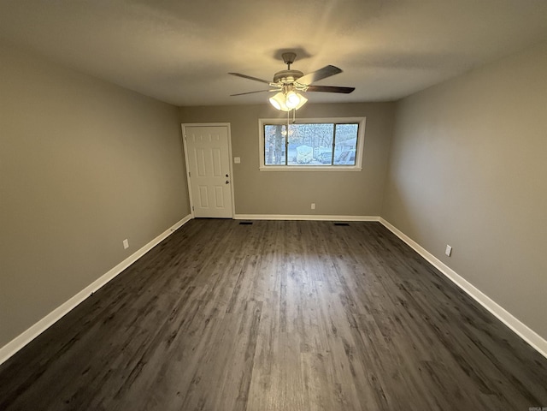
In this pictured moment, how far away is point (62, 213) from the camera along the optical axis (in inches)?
87.0

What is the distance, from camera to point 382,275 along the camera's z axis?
9.50 ft

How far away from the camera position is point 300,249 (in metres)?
3.61

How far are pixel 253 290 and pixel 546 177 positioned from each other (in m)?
2.78

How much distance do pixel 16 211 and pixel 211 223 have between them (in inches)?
124

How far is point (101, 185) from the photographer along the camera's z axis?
8.73 feet

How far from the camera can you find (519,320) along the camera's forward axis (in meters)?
1.98

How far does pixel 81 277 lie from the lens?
2.43 metres

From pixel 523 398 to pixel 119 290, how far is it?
359 centimetres

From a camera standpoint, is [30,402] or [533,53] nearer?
[30,402]

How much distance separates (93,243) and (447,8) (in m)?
3.67

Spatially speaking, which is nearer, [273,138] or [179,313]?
[179,313]

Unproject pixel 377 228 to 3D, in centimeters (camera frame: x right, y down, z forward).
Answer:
(206, 45, 448)

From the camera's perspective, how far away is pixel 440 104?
9.72ft

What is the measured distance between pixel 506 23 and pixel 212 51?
2.10 metres

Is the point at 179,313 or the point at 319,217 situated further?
the point at 319,217

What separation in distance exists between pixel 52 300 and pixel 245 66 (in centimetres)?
292

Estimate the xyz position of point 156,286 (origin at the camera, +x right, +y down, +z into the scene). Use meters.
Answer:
(-1.38, 0.96, 2.67)

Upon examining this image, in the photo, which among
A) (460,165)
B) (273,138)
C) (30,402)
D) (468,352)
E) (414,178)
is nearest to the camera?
(30,402)

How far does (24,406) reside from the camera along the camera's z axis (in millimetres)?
1433

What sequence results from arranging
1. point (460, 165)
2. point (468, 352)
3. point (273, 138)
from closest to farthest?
point (468, 352) < point (460, 165) < point (273, 138)

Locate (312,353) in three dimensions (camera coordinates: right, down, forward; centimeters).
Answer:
(31, 118, 180)

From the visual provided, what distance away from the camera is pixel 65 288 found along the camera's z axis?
88.3 inches
